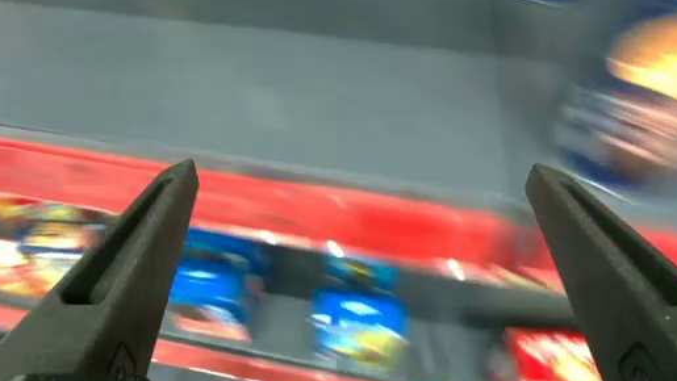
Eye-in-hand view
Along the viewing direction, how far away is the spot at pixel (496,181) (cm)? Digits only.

28.1

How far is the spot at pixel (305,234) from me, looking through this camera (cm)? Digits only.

29.2

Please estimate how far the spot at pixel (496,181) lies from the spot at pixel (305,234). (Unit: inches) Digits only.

5.1

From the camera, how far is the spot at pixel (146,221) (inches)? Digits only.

3.8

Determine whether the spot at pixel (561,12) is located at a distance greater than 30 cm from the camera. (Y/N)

Y

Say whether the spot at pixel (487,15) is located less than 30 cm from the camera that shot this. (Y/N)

N

